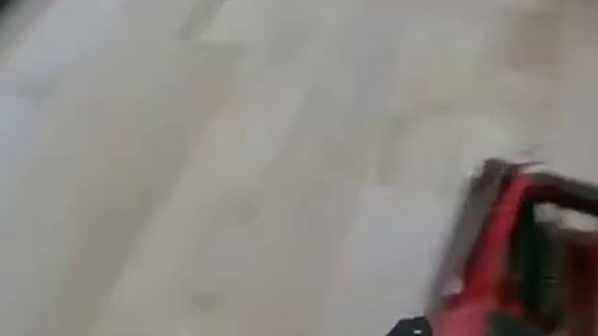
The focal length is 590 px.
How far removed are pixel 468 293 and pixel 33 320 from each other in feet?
0.646

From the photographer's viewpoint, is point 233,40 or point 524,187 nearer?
point 524,187

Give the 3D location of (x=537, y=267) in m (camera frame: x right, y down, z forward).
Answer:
(0.082, 0.034, 0.192)

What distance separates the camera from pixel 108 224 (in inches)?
11.96

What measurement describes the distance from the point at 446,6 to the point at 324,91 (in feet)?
0.359

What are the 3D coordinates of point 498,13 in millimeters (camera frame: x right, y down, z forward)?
(130, -101, 378)

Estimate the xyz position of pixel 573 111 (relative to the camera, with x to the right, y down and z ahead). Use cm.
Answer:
(15.7, -3.3, 32.3)

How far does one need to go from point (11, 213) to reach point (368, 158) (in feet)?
0.583

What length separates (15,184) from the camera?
12.76 inches

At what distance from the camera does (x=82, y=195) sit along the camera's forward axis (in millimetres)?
316

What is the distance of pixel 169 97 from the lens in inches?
13.96

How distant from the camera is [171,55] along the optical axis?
0.376m

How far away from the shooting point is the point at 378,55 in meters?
0.362

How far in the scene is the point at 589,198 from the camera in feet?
0.648

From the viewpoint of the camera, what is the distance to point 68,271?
0.950 ft

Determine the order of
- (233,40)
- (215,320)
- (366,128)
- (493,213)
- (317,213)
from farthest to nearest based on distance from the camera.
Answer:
(233,40)
(366,128)
(317,213)
(215,320)
(493,213)

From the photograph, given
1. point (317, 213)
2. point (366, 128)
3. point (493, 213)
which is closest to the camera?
point (493, 213)

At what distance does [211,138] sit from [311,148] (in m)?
0.054

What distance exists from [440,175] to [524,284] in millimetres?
121

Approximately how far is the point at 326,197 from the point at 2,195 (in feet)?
0.528

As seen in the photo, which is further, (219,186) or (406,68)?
(406,68)

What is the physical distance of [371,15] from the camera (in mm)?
385

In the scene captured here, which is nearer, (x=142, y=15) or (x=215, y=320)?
(x=215, y=320)
